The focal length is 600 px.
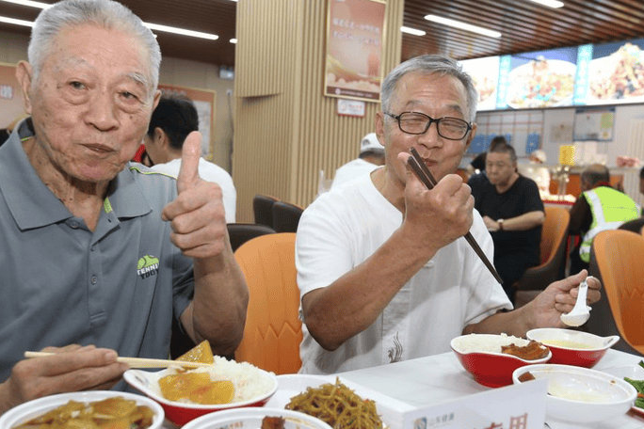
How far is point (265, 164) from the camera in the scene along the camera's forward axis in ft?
20.3

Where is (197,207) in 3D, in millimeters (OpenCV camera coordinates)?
(-257, -14, 1246)

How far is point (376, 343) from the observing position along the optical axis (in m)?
1.78

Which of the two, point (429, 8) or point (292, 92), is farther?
point (429, 8)

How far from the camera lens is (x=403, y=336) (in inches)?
71.1

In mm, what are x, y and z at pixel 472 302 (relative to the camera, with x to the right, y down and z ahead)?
(508, 298, 1987)

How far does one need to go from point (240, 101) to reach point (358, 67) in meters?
1.36

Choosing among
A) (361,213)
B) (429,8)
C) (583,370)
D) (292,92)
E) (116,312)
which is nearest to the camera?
(583,370)

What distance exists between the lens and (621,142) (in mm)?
10365

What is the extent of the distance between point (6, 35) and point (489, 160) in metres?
10.5

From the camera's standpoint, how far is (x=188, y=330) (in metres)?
1.60

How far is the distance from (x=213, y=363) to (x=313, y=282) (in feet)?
1.80

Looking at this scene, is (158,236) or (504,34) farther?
(504,34)

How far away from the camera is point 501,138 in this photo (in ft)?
18.2

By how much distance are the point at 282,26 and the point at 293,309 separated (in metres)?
4.47

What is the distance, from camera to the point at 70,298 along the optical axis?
54.2 inches

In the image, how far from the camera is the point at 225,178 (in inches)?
148

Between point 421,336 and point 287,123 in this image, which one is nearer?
point 421,336

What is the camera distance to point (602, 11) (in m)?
8.31

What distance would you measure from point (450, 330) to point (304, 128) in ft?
13.5

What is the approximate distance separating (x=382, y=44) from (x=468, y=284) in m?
4.51

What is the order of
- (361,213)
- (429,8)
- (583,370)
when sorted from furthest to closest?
(429,8) → (361,213) → (583,370)

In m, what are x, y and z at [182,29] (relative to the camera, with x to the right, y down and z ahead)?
(-2.41, -3.19, 10.64)
